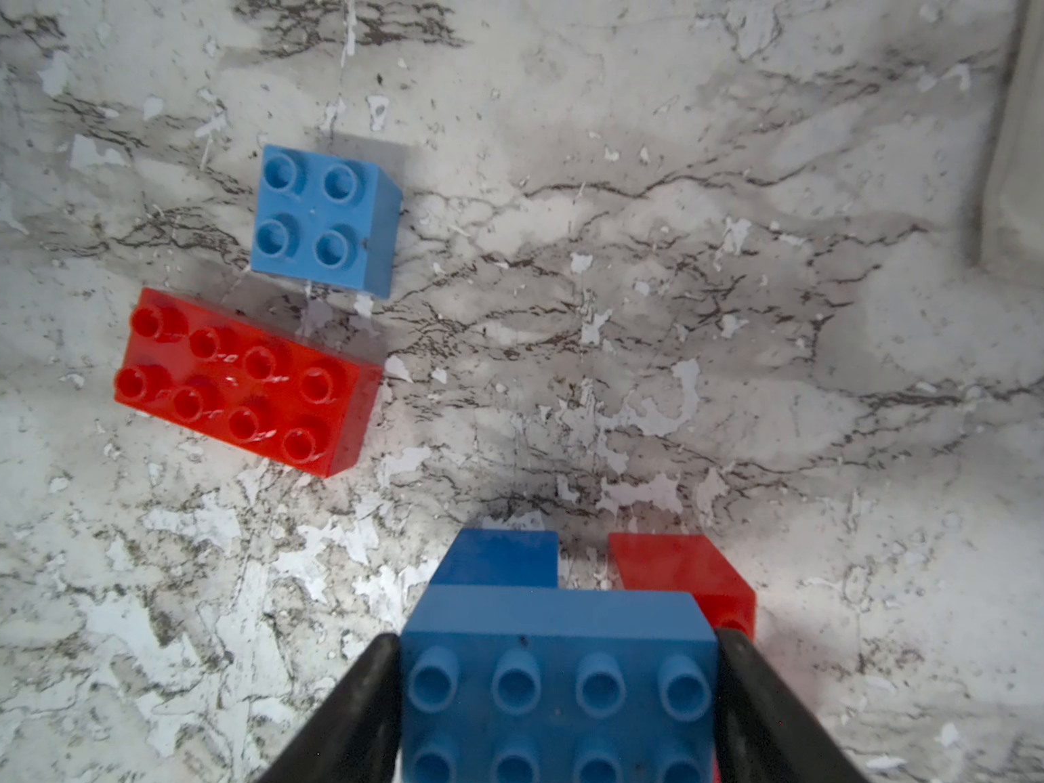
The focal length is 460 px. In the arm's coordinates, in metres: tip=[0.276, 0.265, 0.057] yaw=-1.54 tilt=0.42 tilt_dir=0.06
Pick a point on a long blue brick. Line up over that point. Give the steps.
Long blue brick: pixel (557, 711)
Going straight down, the gripper lands at: (549, 664)
Error right in the image ~ 0.002 m
Error up in the image ~ -0.003 m
Image right, in the arm's axes = (cos(yaw), sin(yaw)) = (cos(-1.54), sin(-1.54)) = (0.031, -1.000)
Image up, in the arm's axes = (-sin(yaw), cos(yaw)) = (1.000, 0.031)
Move = error right * image right + error up * image up = 0.002 * (0.031, -1.000) + (-0.003) * (1.000, 0.031) = (-0.003, -0.002) m
Target = tip + move = (0.276, 0.265) + (-0.003, -0.002) = (0.273, 0.263) m
Distance to move = sqrt((-0.003)**2 + (-0.002)**2) = 0.004 m
Lined up already (within 0.02 m)? 0.004 < 0.02, so yes
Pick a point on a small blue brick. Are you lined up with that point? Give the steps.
Small blue brick: pixel (497, 559)
Going straight down, the gripper lands at: (549, 664)
Error right in the image ~ -0.015 m
Error up in the image ~ 0.010 m
Image right, in the arm's axes = (cos(yaw), sin(yaw)) = (cos(-1.54), sin(-1.54)) = (0.031, -1.000)
Image up, in the arm's axes = (-sin(yaw), cos(yaw)) = (1.000, 0.031)
Move = error right * image right + error up * image up = -0.015 * (0.031, -1.000) + 0.010 * (1.000, 0.031) = (0.010, 0.015) m
Target = tip + move = (0.276, 0.265) + (0.010, 0.015) = (0.286, 0.280) m
Distance to move = sqrt(0.010**2 + 0.015**2) = 0.018 m
Lined up (within 0.02 m)? 0.018 < 0.02, so yes
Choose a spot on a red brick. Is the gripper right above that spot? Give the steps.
Red brick: pixel (679, 572)
Going straight down, the gripper lands at: (549, 664)
Error right in the image ~ 0.034 m
Error up in the image ~ 0.008 m
Image right, in the arm's axes = (cos(yaw), sin(yaw)) = (cos(-1.54), sin(-1.54)) = (0.031, -1.000)
Image up, in the arm's axes = (-sin(yaw), cos(yaw)) = (1.000, 0.031)
Move = error right * image right + error up * image up = 0.034 * (0.031, -1.000) + 0.008 * (1.000, 0.031) = (0.009, -0.034) m
Target = tip + move = (0.276, 0.265) + (0.009, -0.034) = (0.285, 0.231) m
Distance to move = sqrt(0.009**2 + (-0.034)**2) = 0.035 m
Lined up (within 0.02 m)? 0.035 >= 0.02, so no
